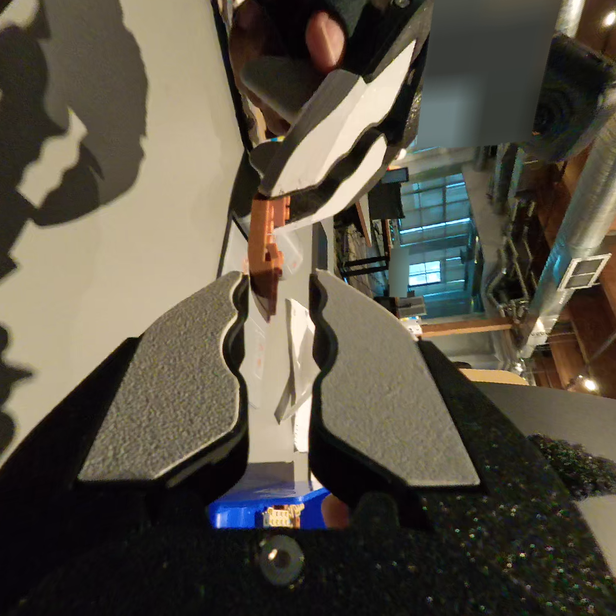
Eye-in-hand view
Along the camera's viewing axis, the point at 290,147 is 14cm out.
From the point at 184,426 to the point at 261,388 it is 39cm.
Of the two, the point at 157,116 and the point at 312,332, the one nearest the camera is the point at 157,116.
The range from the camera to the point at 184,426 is 7cm.
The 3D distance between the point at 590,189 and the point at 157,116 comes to 438cm.
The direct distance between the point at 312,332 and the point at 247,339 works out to 23cm.
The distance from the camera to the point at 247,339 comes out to 42cm.
